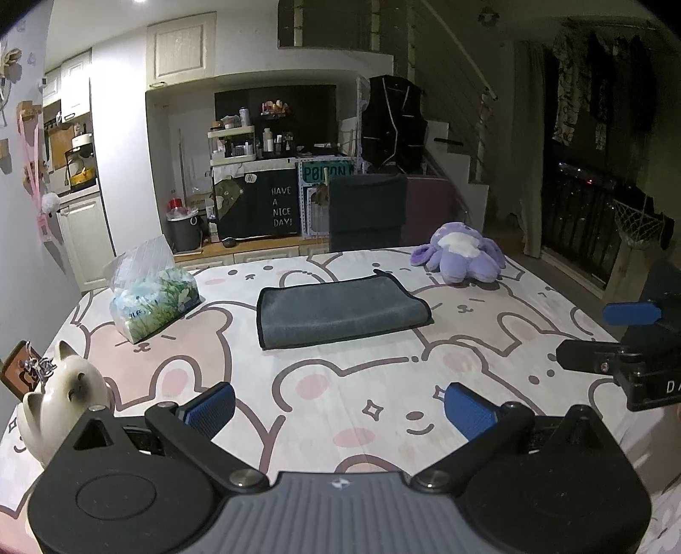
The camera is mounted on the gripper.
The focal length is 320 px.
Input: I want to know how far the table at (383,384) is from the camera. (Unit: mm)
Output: 439 millimeters
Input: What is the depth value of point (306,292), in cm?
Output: 64.0 centimeters
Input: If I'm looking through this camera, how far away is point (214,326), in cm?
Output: 55.3 centimeters
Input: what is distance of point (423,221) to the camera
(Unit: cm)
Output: 213.9 centimeters
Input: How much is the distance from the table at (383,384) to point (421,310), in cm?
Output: 17.2 centimeters
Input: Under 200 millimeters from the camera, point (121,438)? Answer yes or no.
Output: Yes
